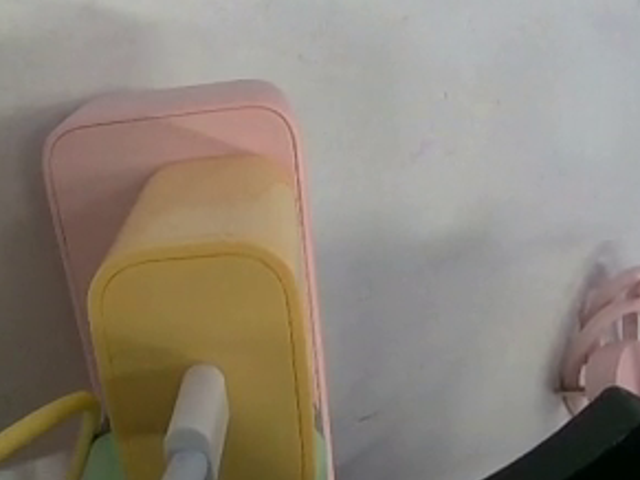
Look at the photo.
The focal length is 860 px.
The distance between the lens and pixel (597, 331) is 385 mm.
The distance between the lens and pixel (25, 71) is 156 mm.
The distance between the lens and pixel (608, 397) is 224 mm.
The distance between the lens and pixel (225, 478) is 113 mm.
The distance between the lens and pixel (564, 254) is 371 mm.
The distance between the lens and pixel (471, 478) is 339 mm.
